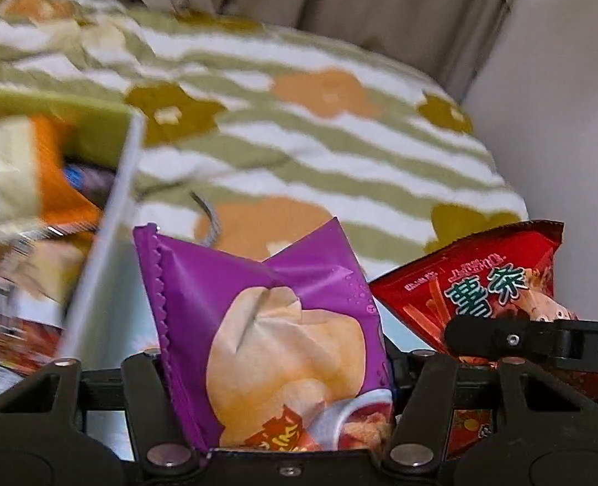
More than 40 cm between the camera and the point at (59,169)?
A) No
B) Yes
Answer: A)
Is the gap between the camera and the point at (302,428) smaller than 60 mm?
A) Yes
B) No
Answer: B)
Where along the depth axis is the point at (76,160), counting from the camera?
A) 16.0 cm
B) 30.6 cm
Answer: B)
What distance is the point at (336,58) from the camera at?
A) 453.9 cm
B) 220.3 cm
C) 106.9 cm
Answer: C)
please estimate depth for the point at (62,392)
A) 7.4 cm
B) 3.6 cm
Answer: A)
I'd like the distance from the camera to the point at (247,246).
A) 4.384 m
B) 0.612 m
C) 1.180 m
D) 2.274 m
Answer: B)
